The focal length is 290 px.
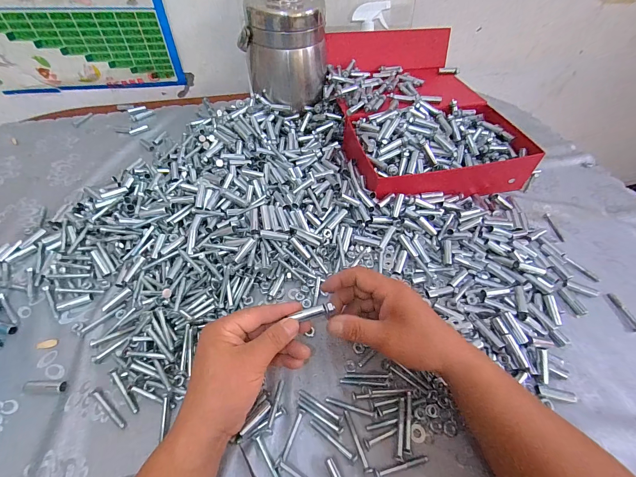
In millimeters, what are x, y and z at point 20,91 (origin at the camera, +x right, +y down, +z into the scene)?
(-664, -328, 649)

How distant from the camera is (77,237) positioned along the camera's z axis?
0.438 metres

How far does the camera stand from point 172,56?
26.08 inches

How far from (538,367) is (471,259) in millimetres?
156

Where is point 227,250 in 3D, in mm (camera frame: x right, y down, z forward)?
(-129, 16, 413)

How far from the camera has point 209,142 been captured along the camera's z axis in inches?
21.78

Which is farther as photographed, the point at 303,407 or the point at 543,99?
the point at 543,99

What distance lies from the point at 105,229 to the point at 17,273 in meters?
0.127

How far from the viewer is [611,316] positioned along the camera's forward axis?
0.393 meters

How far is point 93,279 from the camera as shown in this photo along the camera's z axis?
404 millimetres

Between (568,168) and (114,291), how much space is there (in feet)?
2.709

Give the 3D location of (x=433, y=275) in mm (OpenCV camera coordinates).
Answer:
(163, 53, 411)

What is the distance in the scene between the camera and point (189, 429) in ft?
0.751

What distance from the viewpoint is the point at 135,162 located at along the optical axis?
0.563 metres

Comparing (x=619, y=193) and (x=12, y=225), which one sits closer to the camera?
(x=12, y=225)

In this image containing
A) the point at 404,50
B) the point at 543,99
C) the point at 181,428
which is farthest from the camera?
the point at 543,99

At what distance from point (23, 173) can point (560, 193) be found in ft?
3.288

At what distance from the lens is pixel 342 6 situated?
670 mm

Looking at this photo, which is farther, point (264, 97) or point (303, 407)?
point (264, 97)

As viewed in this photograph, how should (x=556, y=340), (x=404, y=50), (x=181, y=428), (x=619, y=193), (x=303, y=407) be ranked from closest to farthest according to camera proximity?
(x=181, y=428) < (x=303, y=407) < (x=556, y=340) < (x=619, y=193) < (x=404, y=50)

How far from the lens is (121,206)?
1.510ft

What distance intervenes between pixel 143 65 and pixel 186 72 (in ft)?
0.288

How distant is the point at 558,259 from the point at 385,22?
59.8 cm
